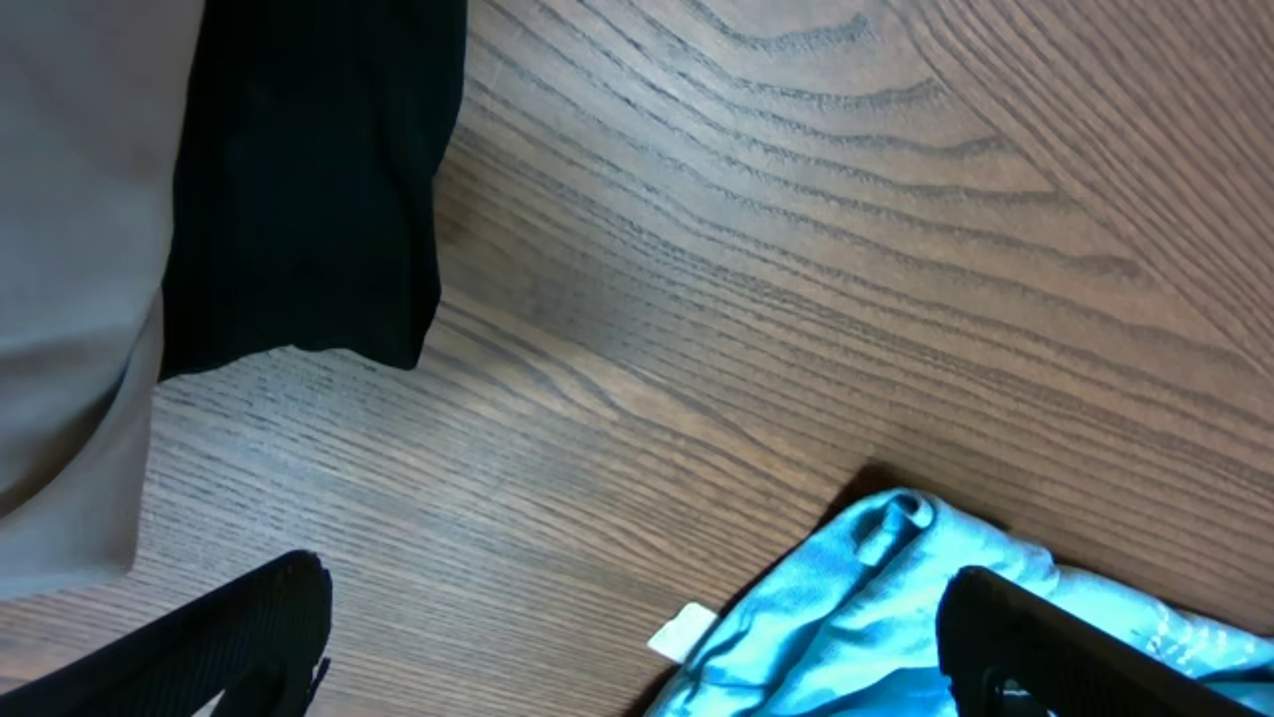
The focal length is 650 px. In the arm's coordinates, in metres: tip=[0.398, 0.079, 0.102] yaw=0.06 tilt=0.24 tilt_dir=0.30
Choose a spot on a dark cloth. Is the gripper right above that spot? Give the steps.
Dark cloth: pixel (325, 76)
Spot straight below the gripper: (551, 332)
Gap right in the image ≈ -0.040 m
Gap up in the image ≈ 0.070 m
Image right, in the arm's axes = (cos(yaw), sin(yaw)) = (cos(0.06), sin(0.06)) = (0.998, 0.060)
Image up, in the arm's axes = (-sin(yaw), cos(yaw)) = (-0.060, 0.998)
Move = gap right · image right + gap up · image up = -0.040 · (0.998, 0.060) + 0.070 · (-0.060, 0.998) = (-0.044, 0.067) m
Goal = tip + move = (0.398, 0.079) + (-0.044, 0.067) = (0.354, 0.146) m
Length of the move = √((-0.044)² + 0.067²) = 0.080 m
Lined up (within 0.02 m)? 0.080 ≥ 0.02, so no
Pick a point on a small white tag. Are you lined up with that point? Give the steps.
Small white tag: pixel (673, 640)
Spot straight below the gripper: (551, 332)
Gap right in the image ≈ 0.042 m
Gap up in the image ≈ -0.134 m
Image right, in the arm's axes = (cos(yaw), sin(yaw)) = (cos(0.06), sin(0.06)) = (0.998, 0.060)
Image up, in the arm's axes = (-sin(yaw), cos(yaw)) = (-0.060, 0.998)
Move = gap right · image right + gap up · image up = 0.042 · (0.998, 0.060) + (-0.134) · (-0.060, 0.998) = (0.050, -0.131) m
Goal = tip + move = (0.398, 0.079) + (0.050, -0.131) = (0.448, -0.052) m
Length of the move = √(0.050² + (-0.131)²) = 0.140 m
Lined up (within 0.02 m)? 0.140 ≥ 0.02, so no
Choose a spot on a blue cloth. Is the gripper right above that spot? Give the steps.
Blue cloth: pixel (821, 648)
Spot straight below the gripper: (551, 332)
Gap right in the image ≈ 0.097 m
Gap up in the image ≈ -0.133 m
Image right, in the arm's axes = (cos(yaw), sin(yaw)) = (cos(0.06), sin(0.06)) = (0.998, 0.060)
Image up, in the arm's axes = (-sin(yaw), cos(yaw)) = (-0.060, 0.998)
Move = gap right · image right + gap up · image up = 0.097 · (0.998, 0.060) + (-0.133) · (-0.060, 0.998) = (0.105, -0.127) m
Goal = tip + move = (0.398, 0.079) + (0.105, -0.127) = (0.503, -0.048) m
Length of the move = √(0.105² + (-0.127)²) = 0.165 m
Lined up (within 0.02 m)? 0.165 ≥ 0.02, so no
